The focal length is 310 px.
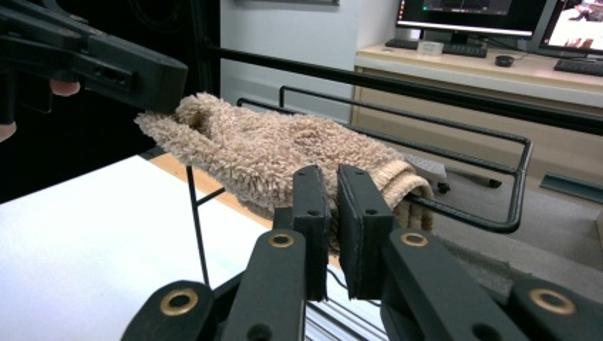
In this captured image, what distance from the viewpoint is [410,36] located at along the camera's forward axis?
1.660 meters

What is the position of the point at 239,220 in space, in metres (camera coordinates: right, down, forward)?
(-0.102, 0.085, 0.517)

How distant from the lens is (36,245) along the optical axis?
0.452 metres

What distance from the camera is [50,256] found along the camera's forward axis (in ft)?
1.423

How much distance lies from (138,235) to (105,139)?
4.359ft

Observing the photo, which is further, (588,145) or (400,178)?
(588,145)

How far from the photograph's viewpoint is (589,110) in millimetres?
984

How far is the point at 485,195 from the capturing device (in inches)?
68.24

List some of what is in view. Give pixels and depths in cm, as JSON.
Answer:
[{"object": "ribbed cuff", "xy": [401, 186], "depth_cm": 10.0}]

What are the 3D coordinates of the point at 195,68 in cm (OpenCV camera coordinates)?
(-52.1, -50.1, 152.2)

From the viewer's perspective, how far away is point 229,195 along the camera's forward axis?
1.927ft

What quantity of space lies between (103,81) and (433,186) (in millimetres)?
1859

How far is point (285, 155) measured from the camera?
116 millimetres

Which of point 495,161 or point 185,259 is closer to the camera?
point 185,259

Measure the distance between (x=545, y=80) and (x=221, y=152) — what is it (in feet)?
4.197

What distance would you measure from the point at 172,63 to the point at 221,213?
414 mm

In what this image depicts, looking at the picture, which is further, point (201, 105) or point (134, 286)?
point (134, 286)

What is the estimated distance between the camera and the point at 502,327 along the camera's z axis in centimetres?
4.4
